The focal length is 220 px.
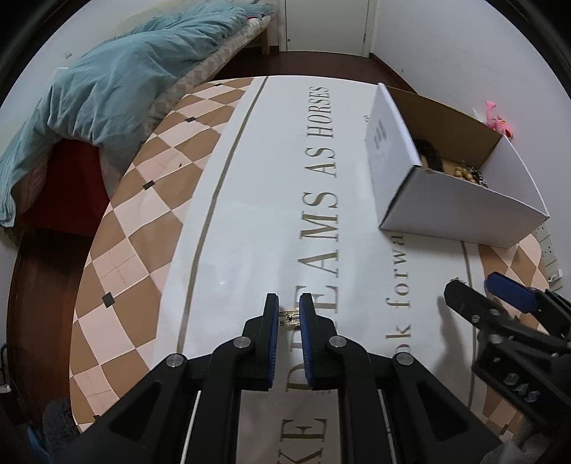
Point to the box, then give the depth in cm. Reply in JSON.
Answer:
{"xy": [446, 200], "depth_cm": 11.4}

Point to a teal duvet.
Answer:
(107, 89)

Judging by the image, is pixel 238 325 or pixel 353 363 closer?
pixel 353 363

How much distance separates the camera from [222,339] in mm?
128

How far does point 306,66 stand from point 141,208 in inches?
72.27

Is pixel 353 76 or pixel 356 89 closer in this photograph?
pixel 356 89

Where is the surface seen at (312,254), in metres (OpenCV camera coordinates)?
(0.018, 0.008, 0.154)

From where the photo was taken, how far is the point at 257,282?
0.146m

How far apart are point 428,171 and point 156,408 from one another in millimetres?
157

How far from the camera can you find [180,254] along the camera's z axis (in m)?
0.155

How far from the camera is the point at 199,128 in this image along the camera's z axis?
0.229m

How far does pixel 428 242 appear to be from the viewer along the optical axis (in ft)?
0.513

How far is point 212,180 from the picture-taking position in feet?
0.616

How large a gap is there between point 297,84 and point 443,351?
0.382m

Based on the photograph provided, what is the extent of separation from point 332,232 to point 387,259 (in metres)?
0.047

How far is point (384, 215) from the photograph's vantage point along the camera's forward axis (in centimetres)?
14.9

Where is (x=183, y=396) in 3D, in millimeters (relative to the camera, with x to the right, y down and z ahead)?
(-35, 52, 55)

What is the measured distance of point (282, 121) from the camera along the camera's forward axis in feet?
0.745
